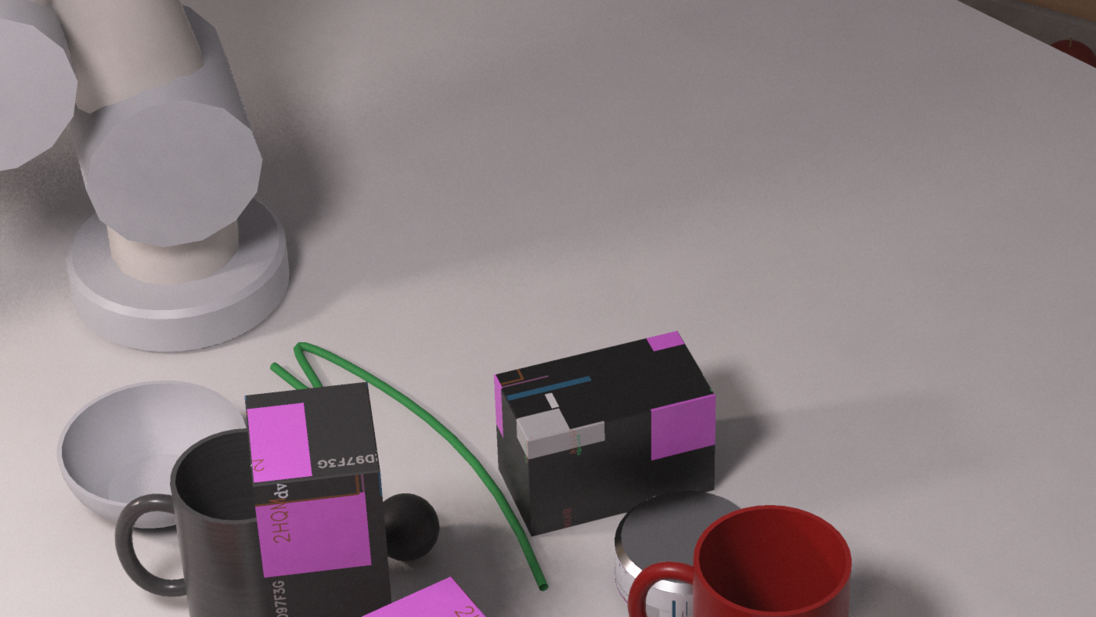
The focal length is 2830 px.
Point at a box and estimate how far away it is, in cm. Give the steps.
Location: (604, 431)
Edge pixels: (498, 459), (714, 407)
Size in pixels = sqrt((714 - 498)^2 + (459 - 407)^2) = 222 px
Real size ≈ 13.8 cm
Distance from the camera = focal length * real size / size in pixels = 2830 * 13.8 / 222 = 175.9 cm
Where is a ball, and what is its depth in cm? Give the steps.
Location: (409, 526)
Edge pixels: (409, 493), (415, 559)
Size in pixels = sqrt((415 - 409)^2 + (559 - 493)^2) = 66 px
Real size ≈ 3.8 cm
Distance from the camera = focal length * real size / size in pixels = 2830 * 3.8 / 66 = 162.9 cm
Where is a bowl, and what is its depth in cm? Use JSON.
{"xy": [138, 443], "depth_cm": 173.8}
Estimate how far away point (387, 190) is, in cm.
194.9
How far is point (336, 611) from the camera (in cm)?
147.2
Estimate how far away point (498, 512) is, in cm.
169.7
